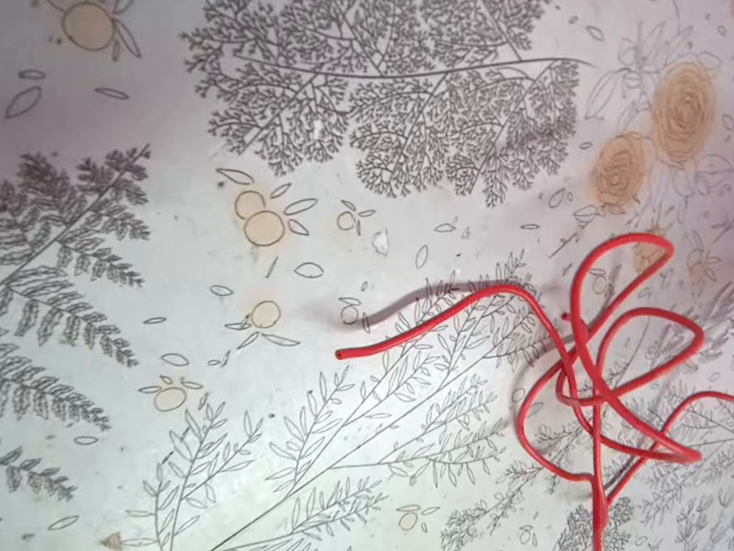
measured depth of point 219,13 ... 0.148 meters
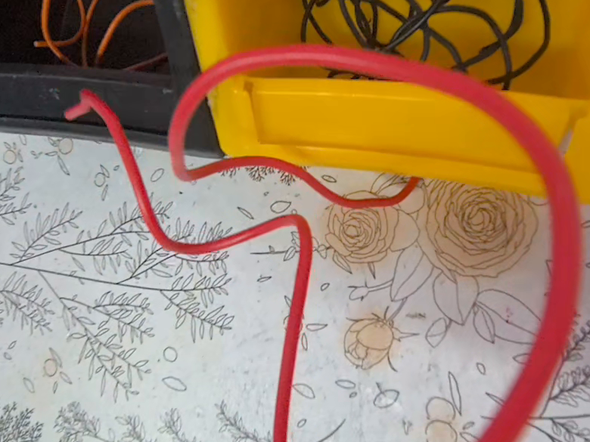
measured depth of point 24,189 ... 0.246 meters
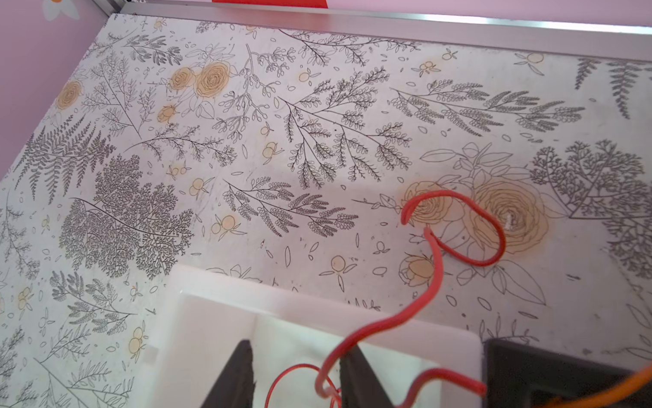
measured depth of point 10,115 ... 0.340 meters
